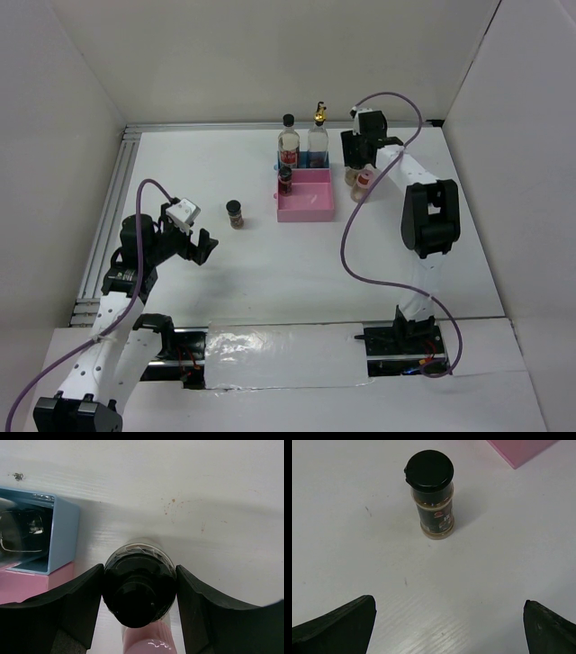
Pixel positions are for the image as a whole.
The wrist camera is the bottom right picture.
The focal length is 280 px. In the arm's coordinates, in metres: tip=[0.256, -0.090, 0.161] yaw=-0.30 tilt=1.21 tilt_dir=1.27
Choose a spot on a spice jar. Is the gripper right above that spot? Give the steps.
Spice jar: pixel (431, 501)
Spot straight below the gripper: (455, 635)
Offset right in the image ≈ -0.019 m
Offset up in the image ≈ 0.105 m
Image right, in the arm's axes = (cos(yaw), sin(yaw)) = (cos(-0.30), sin(-0.30)) = (0.955, -0.296)
Image up, in the arm's axes = (-sin(yaw), cos(yaw)) = (0.296, 0.955)
Move = offset right × image right + offset up × image up = -0.019 × (0.955, -0.296) + 0.105 × (0.296, 0.955) = (0.013, 0.106) m
Goal = tip + move = (0.256, -0.090) + (0.013, 0.106) = (0.269, 0.016) m
Length of the move = √(0.013² + 0.106²) = 0.107 m
Lined up (within 0.02 m)? 0.107 ≥ 0.02, so no
